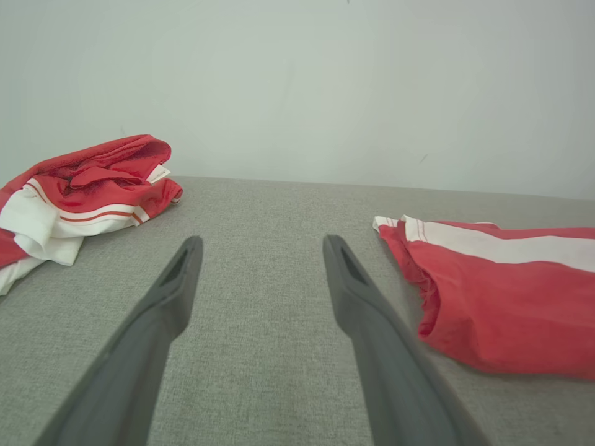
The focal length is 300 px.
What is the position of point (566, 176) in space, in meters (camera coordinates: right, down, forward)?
(0.534, -0.092, 0.644)

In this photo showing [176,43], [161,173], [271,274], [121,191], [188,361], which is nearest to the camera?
[188,361]

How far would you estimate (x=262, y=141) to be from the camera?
0.586 metres

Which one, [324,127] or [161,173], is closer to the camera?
[161,173]

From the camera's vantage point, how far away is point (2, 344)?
177 millimetres

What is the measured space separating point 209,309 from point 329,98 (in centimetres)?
46.3

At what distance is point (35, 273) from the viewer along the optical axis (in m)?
0.236

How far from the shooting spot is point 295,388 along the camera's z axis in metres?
0.176

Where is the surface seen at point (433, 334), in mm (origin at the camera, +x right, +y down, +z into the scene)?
(86, 71, 196)

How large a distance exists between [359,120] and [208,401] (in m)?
0.533

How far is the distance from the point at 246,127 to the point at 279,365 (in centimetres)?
48.1

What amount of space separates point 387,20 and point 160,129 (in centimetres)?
43.8

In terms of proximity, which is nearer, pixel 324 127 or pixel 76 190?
pixel 76 190

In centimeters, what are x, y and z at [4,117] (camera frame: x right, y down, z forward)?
(-59.4, -21.9, 53.1)

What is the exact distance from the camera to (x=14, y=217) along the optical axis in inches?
8.74

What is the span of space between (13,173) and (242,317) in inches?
28.31

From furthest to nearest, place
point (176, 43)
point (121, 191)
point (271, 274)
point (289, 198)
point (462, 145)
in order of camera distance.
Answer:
point (462, 145) > point (176, 43) > point (289, 198) > point (121, 191) > point (271, 274)

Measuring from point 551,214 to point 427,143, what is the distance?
253 mm

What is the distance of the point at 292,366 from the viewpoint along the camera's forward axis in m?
0.187

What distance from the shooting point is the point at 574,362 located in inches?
7.41

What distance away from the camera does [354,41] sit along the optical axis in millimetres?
519

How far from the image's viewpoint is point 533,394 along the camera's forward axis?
189mm
